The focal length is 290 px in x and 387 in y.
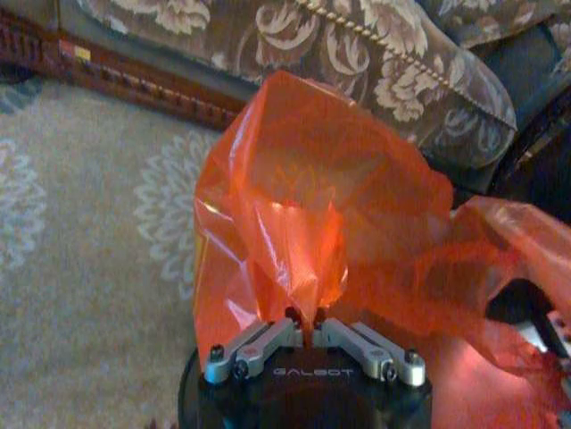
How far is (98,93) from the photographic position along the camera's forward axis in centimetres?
79.4

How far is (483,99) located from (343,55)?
523mm

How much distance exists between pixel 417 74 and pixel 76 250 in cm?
87.3

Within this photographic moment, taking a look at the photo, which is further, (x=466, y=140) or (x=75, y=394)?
(x=466, y=140)

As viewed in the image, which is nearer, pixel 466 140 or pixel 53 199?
pixel 53 199

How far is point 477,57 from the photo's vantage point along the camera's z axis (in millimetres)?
1064

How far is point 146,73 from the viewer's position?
0.70 m

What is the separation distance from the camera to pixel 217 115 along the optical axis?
811 mm

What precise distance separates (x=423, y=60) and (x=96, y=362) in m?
0.91

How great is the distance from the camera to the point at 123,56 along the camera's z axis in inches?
26.50

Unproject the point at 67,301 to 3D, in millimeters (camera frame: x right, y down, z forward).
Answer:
(-435, 126, 562)

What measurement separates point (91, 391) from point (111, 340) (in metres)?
0.07

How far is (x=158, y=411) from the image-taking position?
556mm

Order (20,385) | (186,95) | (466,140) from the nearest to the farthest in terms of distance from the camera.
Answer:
(20,385) → (186,95) → (466,140)

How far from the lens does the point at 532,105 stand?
40.68 inches

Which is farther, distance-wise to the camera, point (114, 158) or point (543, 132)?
point (543, 132)

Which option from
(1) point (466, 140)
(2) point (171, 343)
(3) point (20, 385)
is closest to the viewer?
(3) point (20, 385)

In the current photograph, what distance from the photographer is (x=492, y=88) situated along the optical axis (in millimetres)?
935

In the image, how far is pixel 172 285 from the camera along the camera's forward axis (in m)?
0.68

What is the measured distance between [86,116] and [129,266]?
0.35 meters

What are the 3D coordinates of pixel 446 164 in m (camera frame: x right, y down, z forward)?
(0.535, -0.133, 0.977)

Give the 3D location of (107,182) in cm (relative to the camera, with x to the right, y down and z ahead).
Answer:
(-44.5, -6.1, 70.4)

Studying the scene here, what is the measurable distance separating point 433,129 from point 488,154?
0.999 feet
